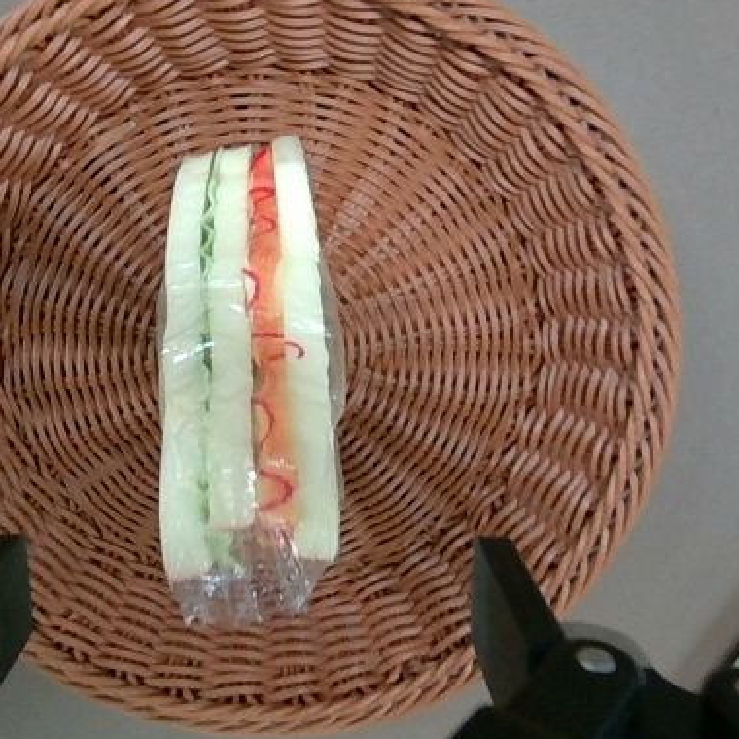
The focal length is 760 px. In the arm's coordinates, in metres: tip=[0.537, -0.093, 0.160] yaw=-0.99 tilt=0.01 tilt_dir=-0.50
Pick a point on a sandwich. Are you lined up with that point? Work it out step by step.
Sandwich: at (246, 356)
Going straight down, the gripper lands at: (265, 479)
Gap right in the picture: about -0.006 m
Gap up in the picture: about 0.028 m
Picture right, in the arm's axes = (cos(yaw), sin(yaw)) = (cos(-0.99), sin(-0.99)) = (0.549, -0.836)
Picture up, in the arm's axes = (-sin(yaw), cos(yaw)) = (0.836, 0.549)
Move = gap right * picture right + gap up * picture up = -0.006 * (0.549, -0.836) + 0.028 * (0.836, 0.549) = (0.020, 0.020) m
New position = tip + move = (0.537, -0.093) + (0.020, 0.020) = (0.557, -0.073) m
Length of the move = sqrt(0.020^2 + 0.020^2) = 0.028 m
Lined up (within 0.02 m)? 0.028 >= 0.02, so no
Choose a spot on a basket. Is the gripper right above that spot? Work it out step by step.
Basket: at (502, 277)
Going straight down, the gripper lands at: (265, 479)
Gap right in the picture: about 0.091 m
Gap up in the picture: about 0.040 m
Picture right, in the arm's axes = (cos(yaw), sin(yaw)) = (cos(-0.99), sin(-0.99)) = (0.549, -0.836)
Picture up, in the arm's axes = (-sin(yaw), cos(yaw)) = (0.836, 0.549)
Move = gap right * picture right + gap up * picture up = 0.091 * (0.549, -0.836) + 0.040 * (0.836, 0.549) = (0.083, -0.054) m
New position = tip + move = (0.537, -0.093) + (0.083, -0.054) = (0.620, -0.147) m
Length of the move = sqrt(0.083^2 + (-0.054)^2) = 0.099 m
Lined up (within 0.02 m)? 0.099 >= 0.02, so no
